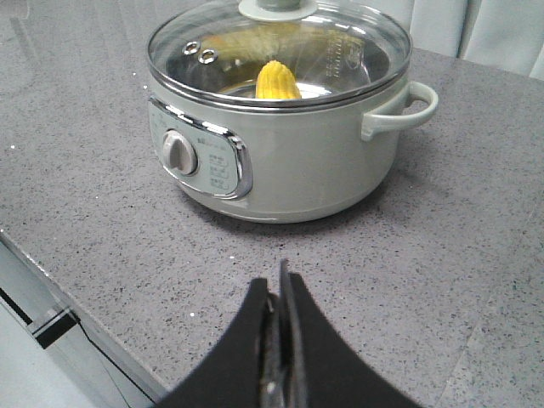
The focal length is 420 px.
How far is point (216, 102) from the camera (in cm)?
30.9
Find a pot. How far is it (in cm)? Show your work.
Position in the image: (256, 159)
Edge pixels: (150, 111), (434, 111)
Apparent size = 434 - 150 = 284 px
Actual size ≈ 23.1 cm
Distance from the camera = focal length * actual size / apparent size = 420 * 23.1 / 284 = 34.2 cm
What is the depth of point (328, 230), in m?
0.401
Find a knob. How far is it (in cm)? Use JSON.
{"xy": [178, 150], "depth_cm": 34.5}
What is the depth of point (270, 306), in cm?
9.6
